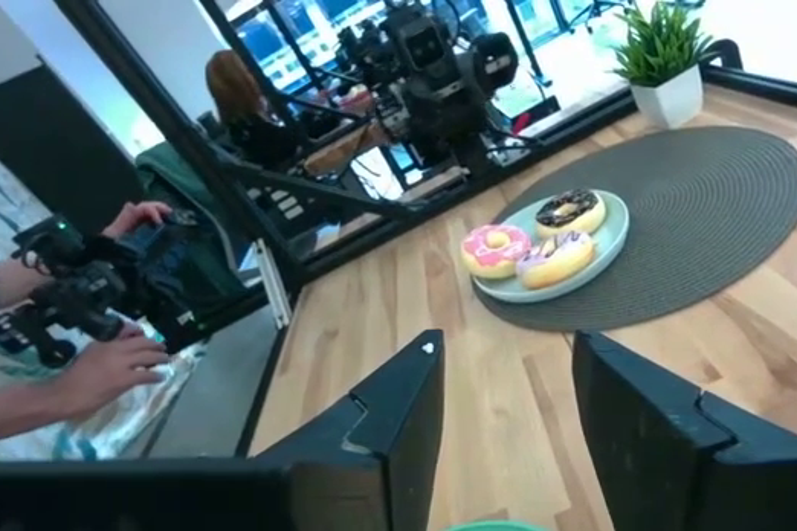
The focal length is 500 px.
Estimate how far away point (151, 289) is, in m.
0.823
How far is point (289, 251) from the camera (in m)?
0.814
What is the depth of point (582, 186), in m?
0.659
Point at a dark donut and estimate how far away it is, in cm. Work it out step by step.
Location: (580, 197)
Opposite edges: (540, 223), (591, 192)
Size in the image = √((591 − 540)² + (223 − 192)²) = 60 px
Actual size ≈ 6.9 cm
Depth = focal length × actual size ÷ size in the image = 500 × 6.9 ÷ 60 = 57.5 cm
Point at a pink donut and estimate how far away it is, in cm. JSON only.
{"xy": [495, 244], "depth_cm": 56.9}
